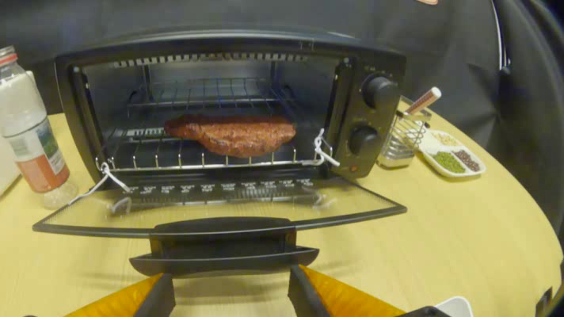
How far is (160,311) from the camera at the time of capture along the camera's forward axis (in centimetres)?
9.5

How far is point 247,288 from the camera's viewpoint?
0.649 feet

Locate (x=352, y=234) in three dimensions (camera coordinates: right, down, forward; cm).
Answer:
(8.4, 9.6, 26.9)

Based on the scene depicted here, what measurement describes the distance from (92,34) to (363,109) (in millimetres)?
576

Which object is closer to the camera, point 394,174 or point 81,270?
point 81,270

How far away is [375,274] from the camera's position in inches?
8.71

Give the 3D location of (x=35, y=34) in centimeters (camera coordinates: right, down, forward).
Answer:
(-54.7, -35.5, 30.6)

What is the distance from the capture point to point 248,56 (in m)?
0.207

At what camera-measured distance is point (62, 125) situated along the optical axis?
417 mm

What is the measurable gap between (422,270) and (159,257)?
0.867ft

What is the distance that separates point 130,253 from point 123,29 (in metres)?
0.524

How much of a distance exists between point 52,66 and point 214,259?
64.1 centimetres

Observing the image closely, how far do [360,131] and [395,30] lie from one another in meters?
0.566

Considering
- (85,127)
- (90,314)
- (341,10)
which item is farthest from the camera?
(341,10)

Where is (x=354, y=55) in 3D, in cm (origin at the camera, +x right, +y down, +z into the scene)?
(7.7, -11.4, 22.7)

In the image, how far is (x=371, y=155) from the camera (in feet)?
1.048

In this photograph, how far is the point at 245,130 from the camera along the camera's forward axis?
30.1cm

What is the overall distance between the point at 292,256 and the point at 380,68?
224mm

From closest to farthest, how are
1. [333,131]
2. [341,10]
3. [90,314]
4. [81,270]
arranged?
[90,314]
[81,270]
[333,131]
[341,10]

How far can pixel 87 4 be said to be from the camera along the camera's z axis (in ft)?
1.101

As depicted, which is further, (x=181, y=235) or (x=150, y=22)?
(x=150, y=22)

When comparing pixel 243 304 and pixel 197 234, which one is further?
pixel 243 304

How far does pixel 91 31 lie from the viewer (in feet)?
1.246
